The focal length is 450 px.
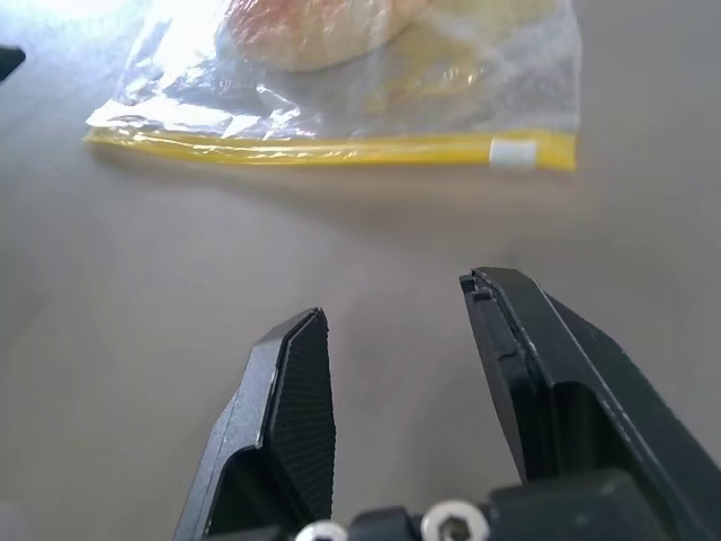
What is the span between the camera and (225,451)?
0.207ft

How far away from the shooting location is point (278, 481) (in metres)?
0.07

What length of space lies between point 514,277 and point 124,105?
0.23 metres

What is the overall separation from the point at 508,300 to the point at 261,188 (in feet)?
0.46

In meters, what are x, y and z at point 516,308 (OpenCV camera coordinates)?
(0.026, 0.006, 0.073)

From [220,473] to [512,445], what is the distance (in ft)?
0.14

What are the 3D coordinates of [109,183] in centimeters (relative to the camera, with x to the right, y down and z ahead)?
(-11.8, -4.1, 21.0)

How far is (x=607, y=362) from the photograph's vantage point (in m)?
0.06

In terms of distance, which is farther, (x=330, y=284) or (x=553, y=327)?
(x=330, y=284)

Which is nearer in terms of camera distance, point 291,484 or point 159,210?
point 291,484

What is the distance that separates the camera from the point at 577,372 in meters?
0.06

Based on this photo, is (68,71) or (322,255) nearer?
(322,255)

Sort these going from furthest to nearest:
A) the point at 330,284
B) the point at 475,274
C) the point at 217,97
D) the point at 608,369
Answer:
1. the point at 217,97
2. the point at 330,284
3. the point at 475,274
4. the point at 608,369

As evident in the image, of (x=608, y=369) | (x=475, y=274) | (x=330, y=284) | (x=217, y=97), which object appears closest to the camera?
(x=608, y=369)

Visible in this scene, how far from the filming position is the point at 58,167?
22.1 centimetres

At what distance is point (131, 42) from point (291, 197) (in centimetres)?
17.1

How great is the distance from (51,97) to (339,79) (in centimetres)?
16.9

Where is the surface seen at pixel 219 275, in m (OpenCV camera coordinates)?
(-0.053, 0.003, 0.170)

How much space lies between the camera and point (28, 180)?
0.714 feet

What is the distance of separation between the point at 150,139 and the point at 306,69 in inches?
3.21

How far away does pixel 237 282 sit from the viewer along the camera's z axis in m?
0.17

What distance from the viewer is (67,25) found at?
0.28 meters

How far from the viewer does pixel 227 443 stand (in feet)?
0.21
